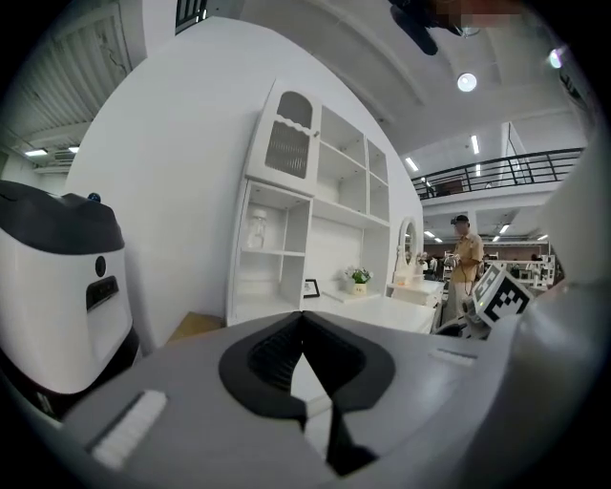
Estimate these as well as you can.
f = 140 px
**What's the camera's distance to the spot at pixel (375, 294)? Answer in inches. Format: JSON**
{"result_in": 36.0}

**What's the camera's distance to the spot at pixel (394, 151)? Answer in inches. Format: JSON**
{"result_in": 67.3}

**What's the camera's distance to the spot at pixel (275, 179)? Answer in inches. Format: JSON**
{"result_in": 20.0}

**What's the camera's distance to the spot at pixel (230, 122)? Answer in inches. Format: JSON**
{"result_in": 24.6}

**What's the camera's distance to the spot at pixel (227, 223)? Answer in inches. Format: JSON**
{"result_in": 25.4}

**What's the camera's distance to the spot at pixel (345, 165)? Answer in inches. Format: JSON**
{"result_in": 32.1}

